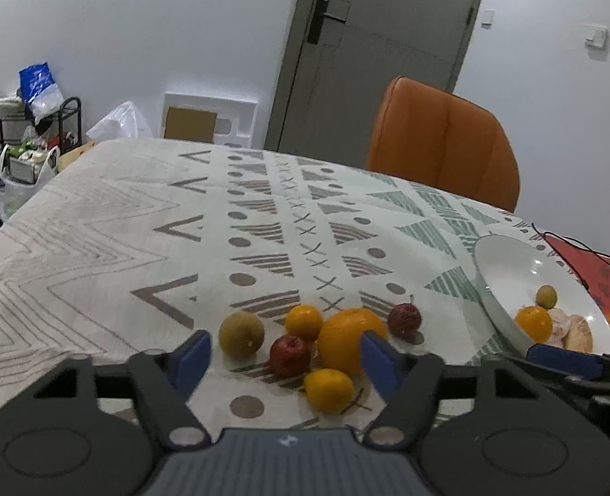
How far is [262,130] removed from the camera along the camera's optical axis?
5.287 feet

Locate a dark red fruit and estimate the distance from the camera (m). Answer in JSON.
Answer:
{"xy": [403, 320], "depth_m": 0.231}

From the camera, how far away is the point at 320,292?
244mm

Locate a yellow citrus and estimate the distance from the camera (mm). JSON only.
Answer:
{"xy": [329, 391], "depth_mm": 171}

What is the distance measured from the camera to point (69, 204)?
0.859 feet

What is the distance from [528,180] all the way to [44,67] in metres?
2.25

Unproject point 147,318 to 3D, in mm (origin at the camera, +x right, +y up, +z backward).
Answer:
(-96, -43, -189)

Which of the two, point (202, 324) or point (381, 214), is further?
point (381, 214)

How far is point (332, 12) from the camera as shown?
4.279 ft

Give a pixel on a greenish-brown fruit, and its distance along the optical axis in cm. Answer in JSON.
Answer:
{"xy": [241, 335], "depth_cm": 18.2}

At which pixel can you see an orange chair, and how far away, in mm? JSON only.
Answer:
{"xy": [442, 142], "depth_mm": 765}

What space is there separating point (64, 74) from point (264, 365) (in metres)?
1.87

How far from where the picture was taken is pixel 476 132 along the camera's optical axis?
2.502ft

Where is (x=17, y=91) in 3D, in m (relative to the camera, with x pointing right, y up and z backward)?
(-1.484, 0.839, -1.152)

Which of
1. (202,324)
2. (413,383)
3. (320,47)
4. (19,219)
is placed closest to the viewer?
(413,383)

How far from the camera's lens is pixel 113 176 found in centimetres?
32.2

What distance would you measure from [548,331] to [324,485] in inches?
11.20

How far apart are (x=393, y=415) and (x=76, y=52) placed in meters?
1.91

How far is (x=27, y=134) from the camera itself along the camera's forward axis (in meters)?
1.21

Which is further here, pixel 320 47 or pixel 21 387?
pixel 320 47

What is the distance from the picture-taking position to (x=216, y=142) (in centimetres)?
158.6
